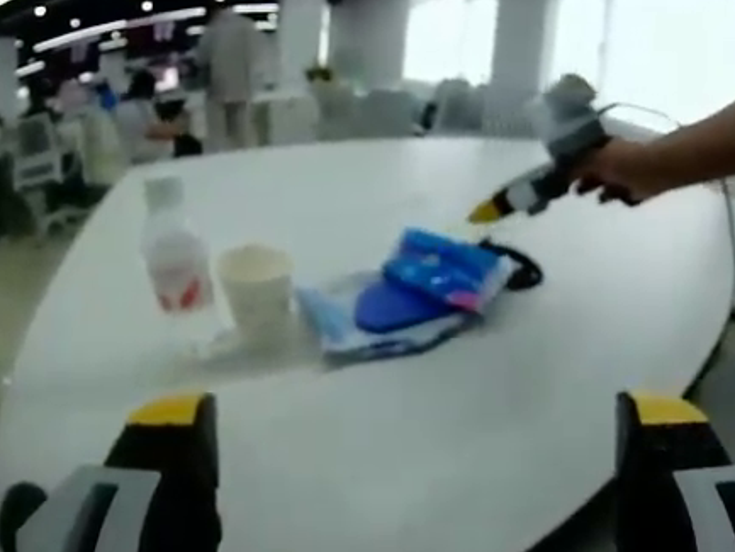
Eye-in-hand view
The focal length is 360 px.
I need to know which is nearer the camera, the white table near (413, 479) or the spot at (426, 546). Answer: the spot at (426, 546)
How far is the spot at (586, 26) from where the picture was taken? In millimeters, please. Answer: roughly 1929 mm
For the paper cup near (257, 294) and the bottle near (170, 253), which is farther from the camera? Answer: the paper cup
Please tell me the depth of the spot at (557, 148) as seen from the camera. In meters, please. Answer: roughly 0.294 m
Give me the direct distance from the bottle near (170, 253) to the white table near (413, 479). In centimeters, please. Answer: roughly 25.4 cm
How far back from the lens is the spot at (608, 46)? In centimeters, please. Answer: roughly 183.5 cm
